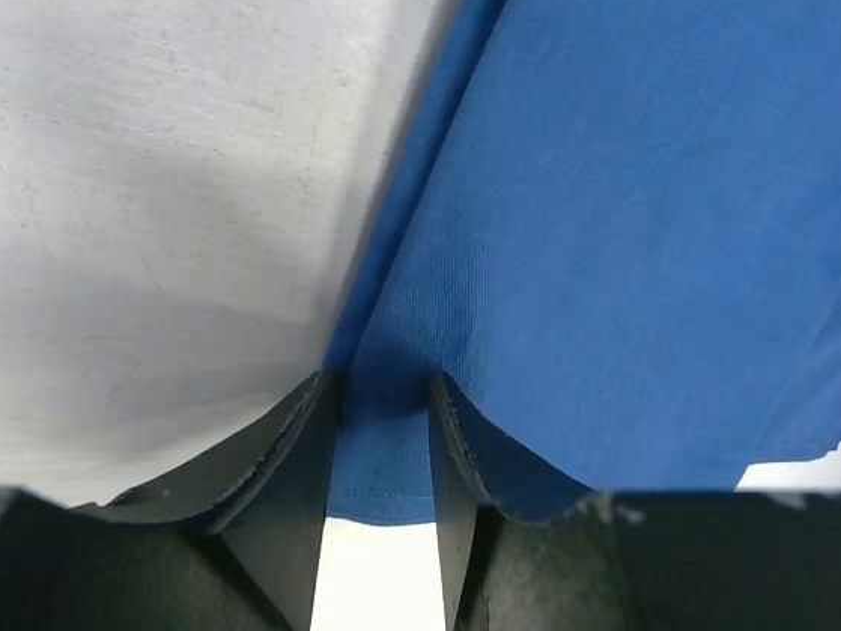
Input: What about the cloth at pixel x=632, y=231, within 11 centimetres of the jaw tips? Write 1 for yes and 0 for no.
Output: 1
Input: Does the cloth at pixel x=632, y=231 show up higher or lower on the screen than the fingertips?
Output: higher
